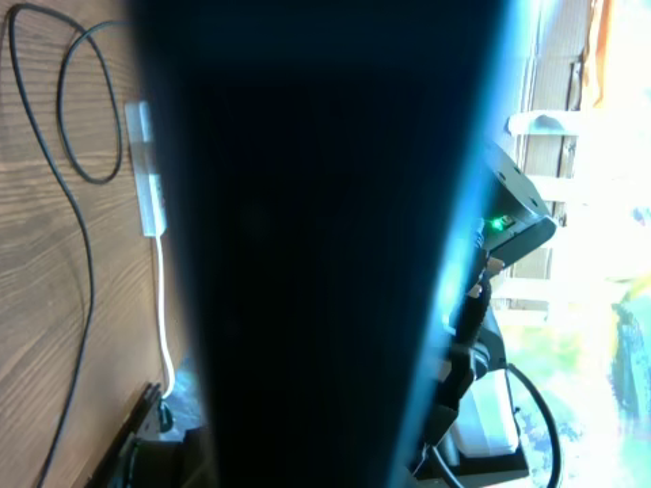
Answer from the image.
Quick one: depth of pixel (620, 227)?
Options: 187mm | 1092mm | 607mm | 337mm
1092mm
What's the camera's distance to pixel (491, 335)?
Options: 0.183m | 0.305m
0.305m
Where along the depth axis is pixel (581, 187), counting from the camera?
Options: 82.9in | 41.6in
41.6in
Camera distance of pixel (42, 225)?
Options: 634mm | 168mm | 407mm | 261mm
407mm
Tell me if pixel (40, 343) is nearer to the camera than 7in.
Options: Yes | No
No
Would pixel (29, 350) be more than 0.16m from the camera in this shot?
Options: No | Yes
Yes
